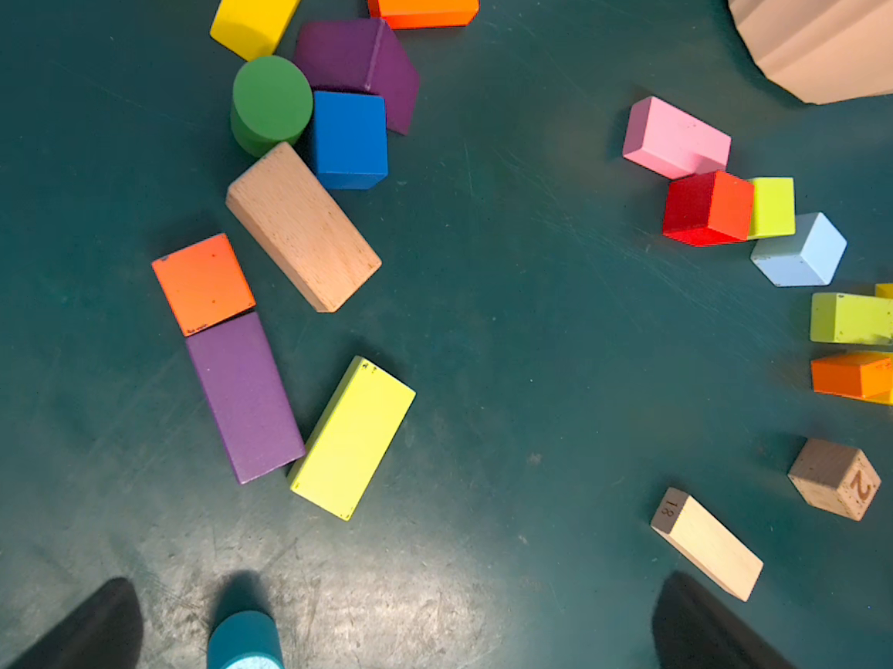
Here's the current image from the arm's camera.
> Is more or less of the plain wooden block at pixel x=280, y=203 found on the photo's right half than on its left half?
Less.
> To touch the plain wooden block at pixel x=280, y=203 and then the red-orange block at pixel x=708, y=209, should the gripper travel to the left or right?
Right.
> Suppose the red-orange block at pixel x=708, y=209 leans over sideways onto the purple brick at pixel x=229, y=347. Which side of the red-orange block at pixel x=708, y=209 should be propped, left or right, camera's view?
Left.
> If your eyes travel up the frame, which of the purple brick at pixel x=229, y=347 or the red-orange block at pixel x=708, y=209 is the final one they meet?
The red-orange block.
